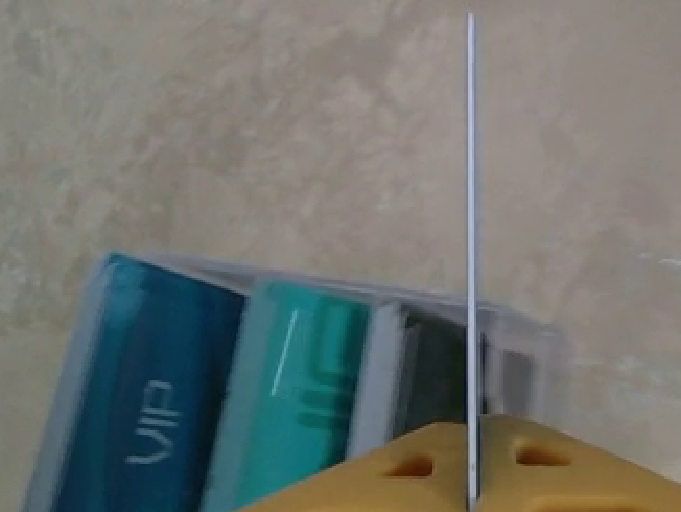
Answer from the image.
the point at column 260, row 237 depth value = 11.7 inches
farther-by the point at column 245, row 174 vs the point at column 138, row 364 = 3.4 inches
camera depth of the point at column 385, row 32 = 12.0 inches
